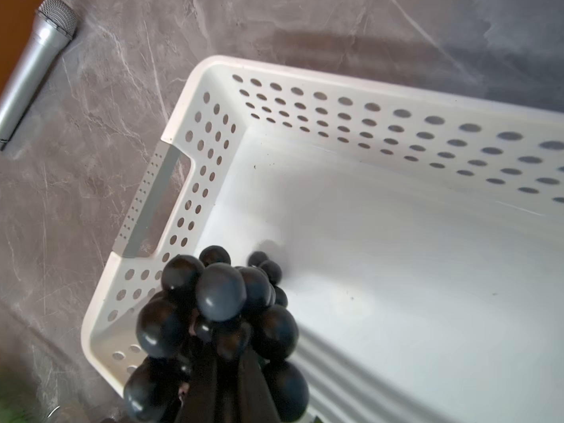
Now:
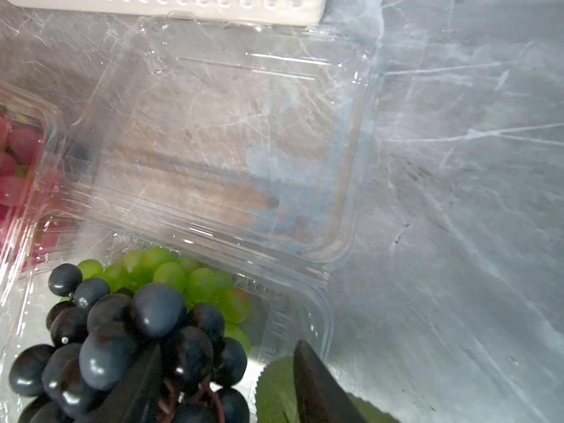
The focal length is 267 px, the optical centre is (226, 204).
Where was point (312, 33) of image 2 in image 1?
out of view
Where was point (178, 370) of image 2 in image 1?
moved
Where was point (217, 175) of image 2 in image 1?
out of view
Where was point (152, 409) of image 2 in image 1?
on the gripper
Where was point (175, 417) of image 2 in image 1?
moved
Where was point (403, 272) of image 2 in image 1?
out of view
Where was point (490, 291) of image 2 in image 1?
out of view
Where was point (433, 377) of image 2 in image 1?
out of view
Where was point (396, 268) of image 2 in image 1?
out of view
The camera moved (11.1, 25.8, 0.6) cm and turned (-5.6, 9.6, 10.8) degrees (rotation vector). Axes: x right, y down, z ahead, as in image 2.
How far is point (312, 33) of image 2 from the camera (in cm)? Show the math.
Same point in image 1: out of view, so can't triangulate
Depth ~ 17.7 cm
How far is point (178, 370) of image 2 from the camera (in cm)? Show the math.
Same point in image 1: it moved, so can't triangulate
Depth ~ 10.1 cm
